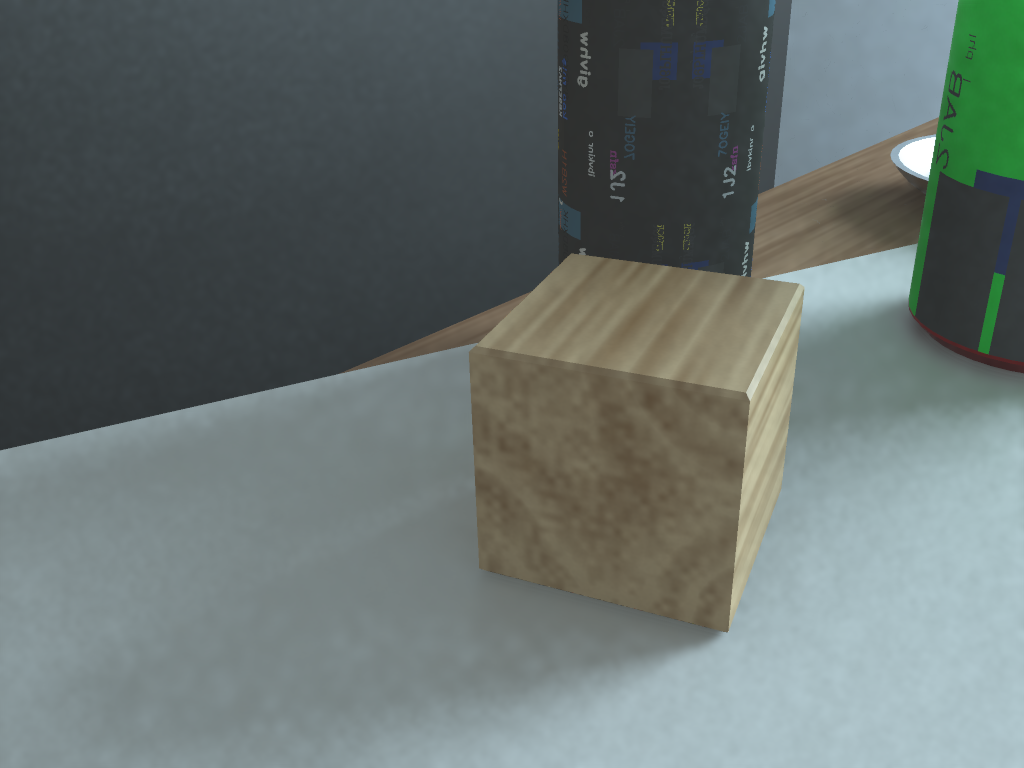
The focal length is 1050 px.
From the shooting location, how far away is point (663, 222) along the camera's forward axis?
25.3 centimetres

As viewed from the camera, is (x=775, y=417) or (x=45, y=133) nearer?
(x=775, y=417)

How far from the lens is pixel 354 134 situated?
67.1cm

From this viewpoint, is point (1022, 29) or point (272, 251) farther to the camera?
point (272, 251)

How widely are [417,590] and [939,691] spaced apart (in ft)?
0.308

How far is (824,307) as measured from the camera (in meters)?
0.312

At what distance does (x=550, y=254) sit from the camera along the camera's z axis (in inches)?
33.38

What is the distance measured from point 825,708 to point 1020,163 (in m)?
0.148

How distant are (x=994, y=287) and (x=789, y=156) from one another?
1.773 m

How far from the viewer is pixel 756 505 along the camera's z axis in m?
0.194

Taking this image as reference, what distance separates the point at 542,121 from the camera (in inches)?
31.17

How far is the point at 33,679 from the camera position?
0.599 ft

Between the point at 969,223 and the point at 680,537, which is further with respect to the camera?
the point at 969,223

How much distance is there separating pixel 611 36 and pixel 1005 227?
0.356 ft

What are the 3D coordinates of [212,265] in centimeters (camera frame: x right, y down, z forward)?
(-17.9, -7.1, 62.7)

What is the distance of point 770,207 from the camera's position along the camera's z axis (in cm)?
39.6

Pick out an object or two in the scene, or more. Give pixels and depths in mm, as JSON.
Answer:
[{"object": "block", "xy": [635, 433], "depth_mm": 177}]

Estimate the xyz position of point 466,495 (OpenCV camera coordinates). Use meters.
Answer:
(-0.010, 0.024, 0.230)
